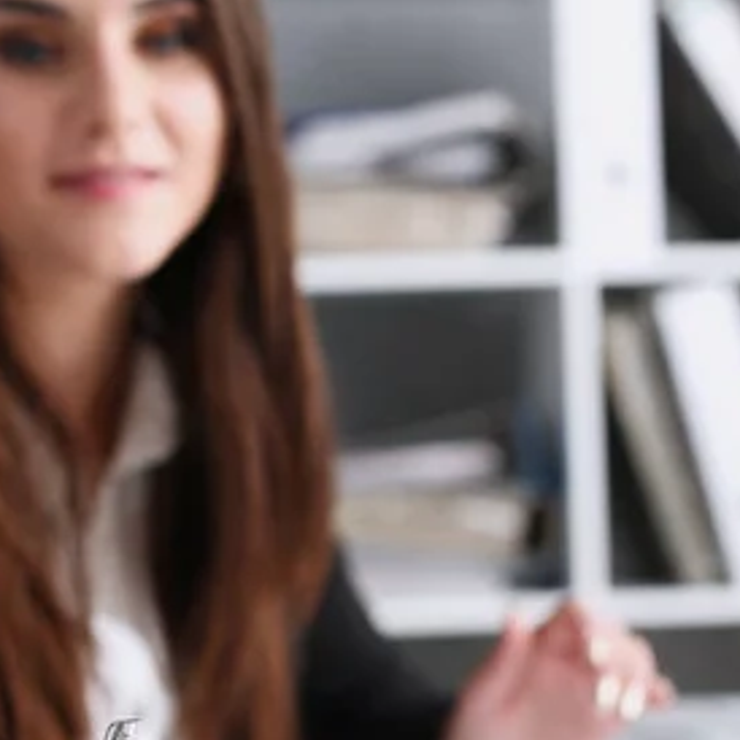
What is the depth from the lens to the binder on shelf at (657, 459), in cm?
178.3
